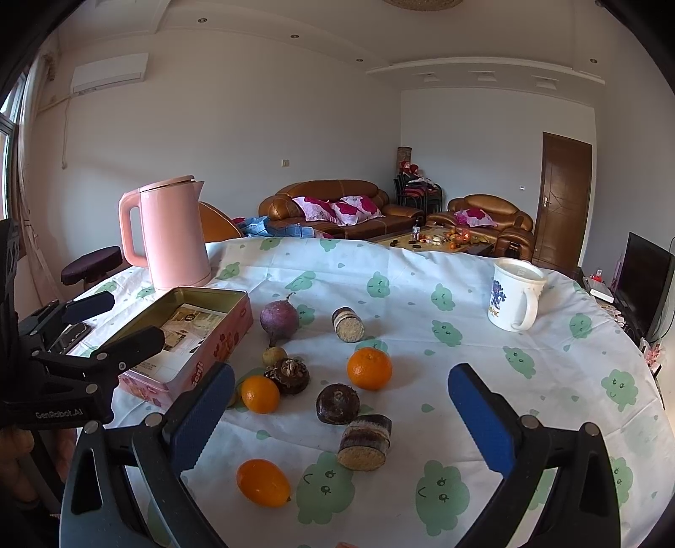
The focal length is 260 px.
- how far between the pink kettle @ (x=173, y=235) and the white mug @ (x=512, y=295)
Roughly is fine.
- 0.6 metres
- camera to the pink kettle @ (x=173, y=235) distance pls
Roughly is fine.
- 0.4 metres
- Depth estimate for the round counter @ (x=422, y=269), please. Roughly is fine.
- 0.5 metres
